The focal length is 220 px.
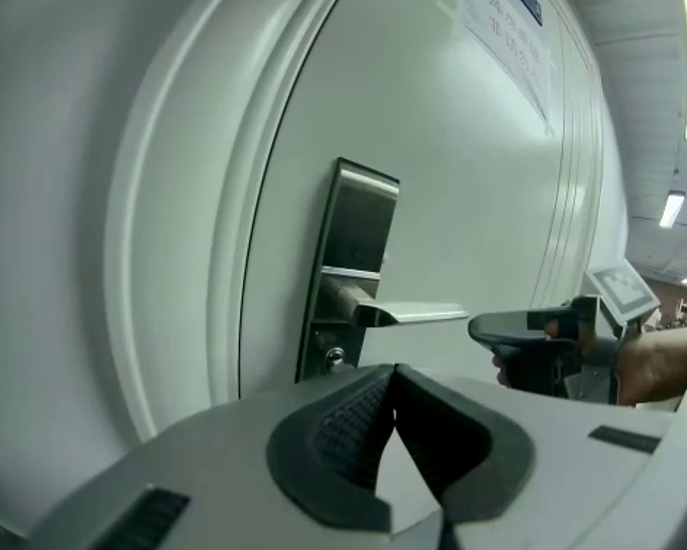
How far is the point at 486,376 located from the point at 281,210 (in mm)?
514

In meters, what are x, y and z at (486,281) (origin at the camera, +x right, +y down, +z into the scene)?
(0.235, 0.014, 0.313)

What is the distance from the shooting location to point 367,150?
7.86 inches

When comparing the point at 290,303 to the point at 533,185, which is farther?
the point at 533,185

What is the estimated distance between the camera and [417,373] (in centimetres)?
9.1

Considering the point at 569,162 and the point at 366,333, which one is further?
the point at 569,162

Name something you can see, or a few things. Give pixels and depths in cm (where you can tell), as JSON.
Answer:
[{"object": "plate", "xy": [355, 239], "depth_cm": 21.0}, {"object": "paper notice", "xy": [508, 21]}, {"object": "lever", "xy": [406, 316], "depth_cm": 18.6}, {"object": "small round keyhole", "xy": [335, 355], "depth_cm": 23.5}]

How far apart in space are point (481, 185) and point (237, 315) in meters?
0.341

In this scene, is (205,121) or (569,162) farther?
(569,162)

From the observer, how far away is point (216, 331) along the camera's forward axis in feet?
0.641

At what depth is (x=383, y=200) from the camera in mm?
210

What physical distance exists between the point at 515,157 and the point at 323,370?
17.14 inches

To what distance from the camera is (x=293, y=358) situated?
0.230 m

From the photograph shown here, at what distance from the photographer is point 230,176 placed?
0.165m

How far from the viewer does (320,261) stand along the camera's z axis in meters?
0.205

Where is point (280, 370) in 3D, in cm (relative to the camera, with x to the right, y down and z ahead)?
(-6.9, 10.1, 22.9)

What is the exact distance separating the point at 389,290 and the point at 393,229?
7.2cm

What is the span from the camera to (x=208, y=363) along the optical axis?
199 mm
